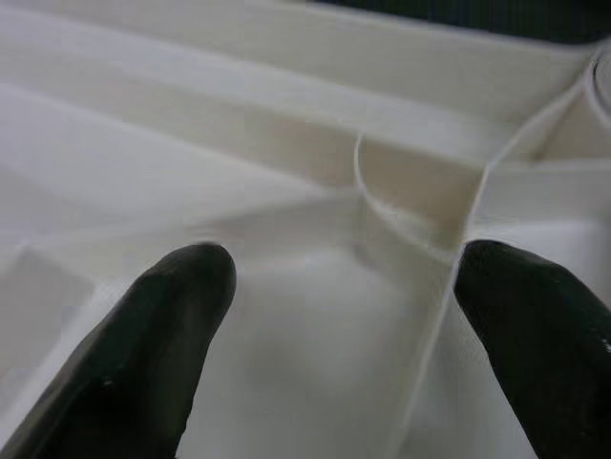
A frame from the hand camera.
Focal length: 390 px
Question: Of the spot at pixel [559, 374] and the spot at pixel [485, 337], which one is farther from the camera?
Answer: The spot at pixel [485, 337].

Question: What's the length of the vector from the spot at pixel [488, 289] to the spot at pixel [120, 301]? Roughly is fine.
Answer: 7 centimeters.

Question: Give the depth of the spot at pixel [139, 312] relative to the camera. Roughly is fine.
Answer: 6 centimeters.

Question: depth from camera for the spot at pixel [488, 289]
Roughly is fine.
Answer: 8 centimeters.

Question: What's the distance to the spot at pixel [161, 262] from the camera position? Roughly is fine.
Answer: 8 centimeters.

